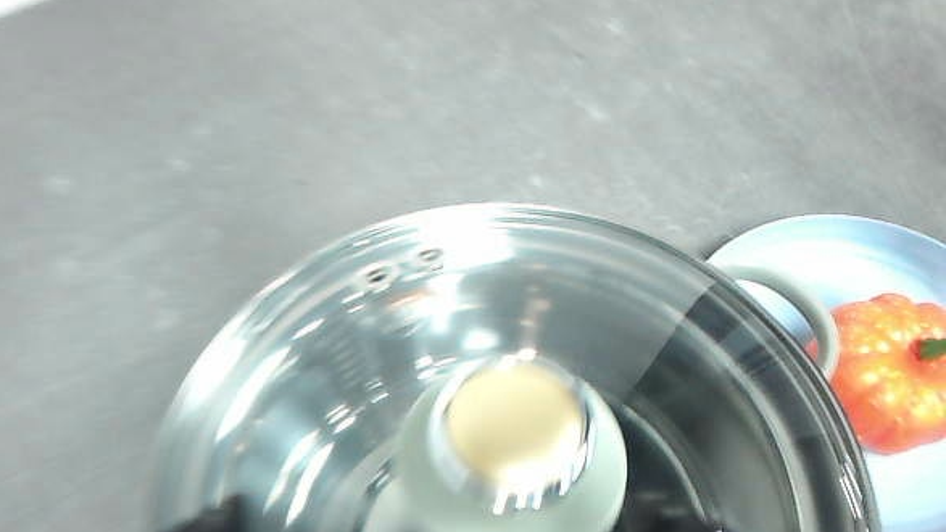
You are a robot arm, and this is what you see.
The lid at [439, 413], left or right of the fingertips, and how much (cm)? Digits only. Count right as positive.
-0.1
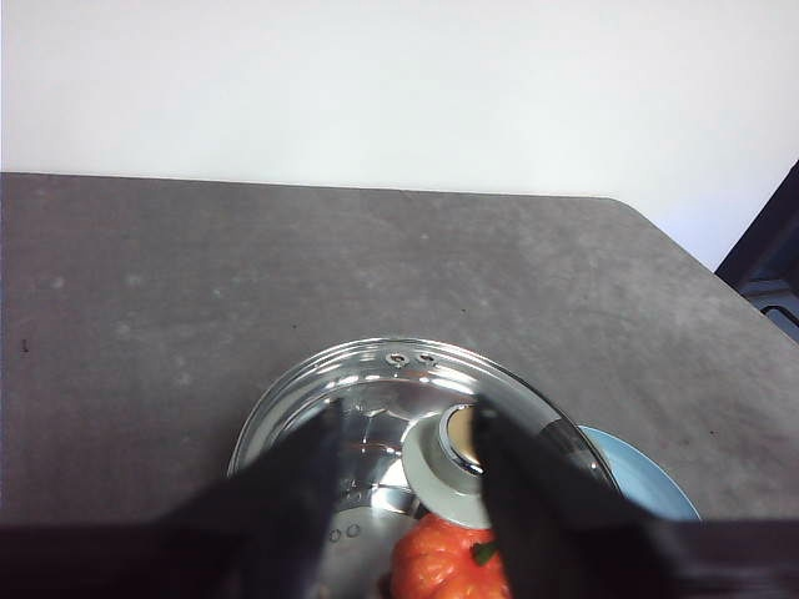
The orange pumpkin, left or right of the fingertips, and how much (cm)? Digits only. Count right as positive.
+2.0
